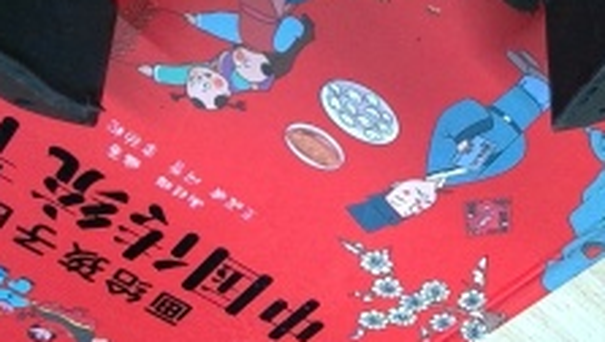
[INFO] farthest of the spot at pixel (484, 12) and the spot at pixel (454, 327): the spot at pixel (454, 327)
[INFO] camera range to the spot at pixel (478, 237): 0.13 m
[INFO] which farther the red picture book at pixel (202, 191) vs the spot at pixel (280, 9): the red picture book at pixel (202, 191)
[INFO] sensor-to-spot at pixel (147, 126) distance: 0.12 m
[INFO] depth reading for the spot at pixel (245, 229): 0.13 m
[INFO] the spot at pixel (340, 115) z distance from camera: 0.11 m
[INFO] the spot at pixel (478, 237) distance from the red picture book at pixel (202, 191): 0.06 m
